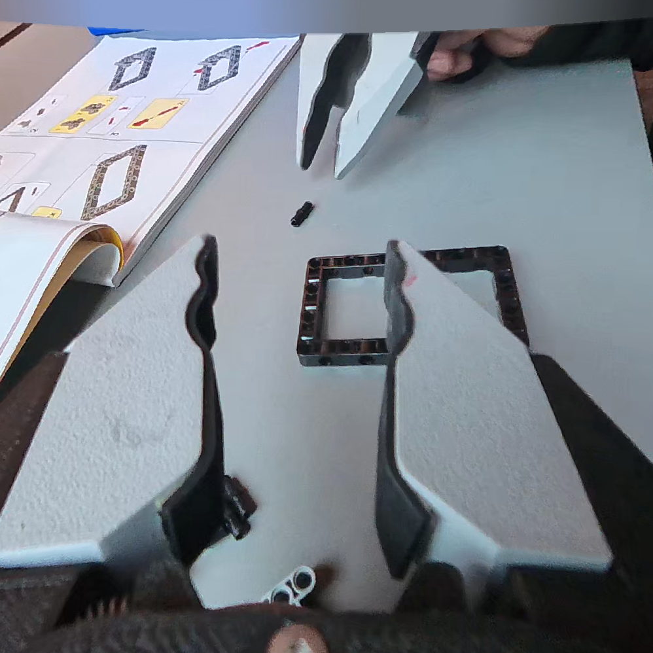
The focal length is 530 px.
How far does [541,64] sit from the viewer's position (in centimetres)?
32.5

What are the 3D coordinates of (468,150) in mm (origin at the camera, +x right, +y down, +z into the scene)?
(78, -99, 288)

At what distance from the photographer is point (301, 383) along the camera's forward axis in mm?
212

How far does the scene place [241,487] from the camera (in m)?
0.187

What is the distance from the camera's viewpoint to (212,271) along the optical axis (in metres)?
0.127

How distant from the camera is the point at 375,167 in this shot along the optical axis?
0.292 m

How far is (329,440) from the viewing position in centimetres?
19.5

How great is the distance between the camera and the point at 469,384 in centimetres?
8.8

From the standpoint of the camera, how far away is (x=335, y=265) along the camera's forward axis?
0.243 meters

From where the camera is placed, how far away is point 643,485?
0.074m
